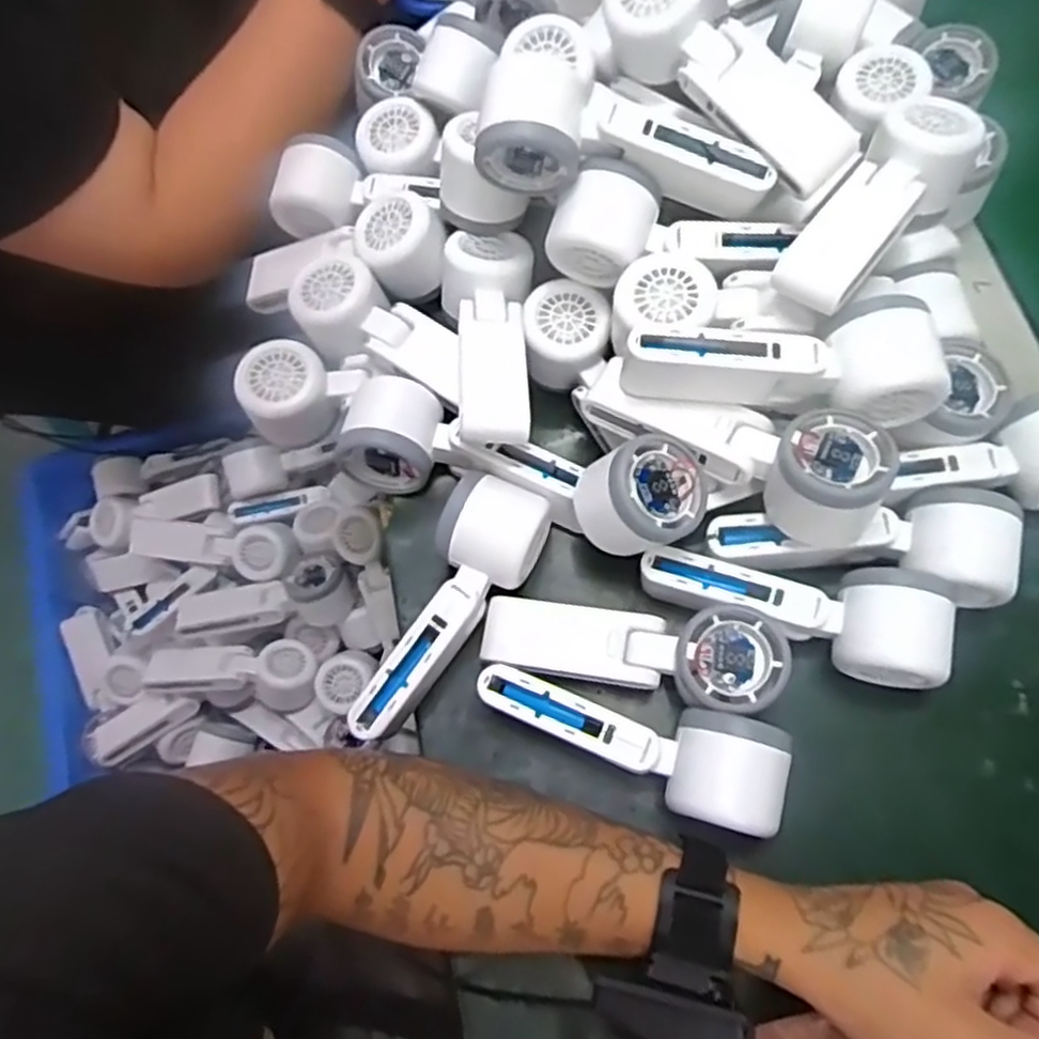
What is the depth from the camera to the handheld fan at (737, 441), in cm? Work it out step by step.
Edge pixels: (573, 400), (894, 476)
Physical size across the line of sight ~ 18.3 cm
Apparent size = sqrt((894 - 573)**2 + (476 - 400)**2) = 330 px
Focal length ~ 780 px
Depth = focal length * physical size / apparent size = 780 * 18.3 / 330 = 43.3 cm
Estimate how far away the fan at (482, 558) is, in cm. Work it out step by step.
Edge pixels: (496, 477), (370, 742)
Physical size across the line of sight ~ 16.8 cm
Apparent size = sqrt((496 - 370)**2 + (742 - 477)**2) = 293 px
Depth = focal length * physical size / apparent size = 780 * 16.8 / 293 = 44.7 cm
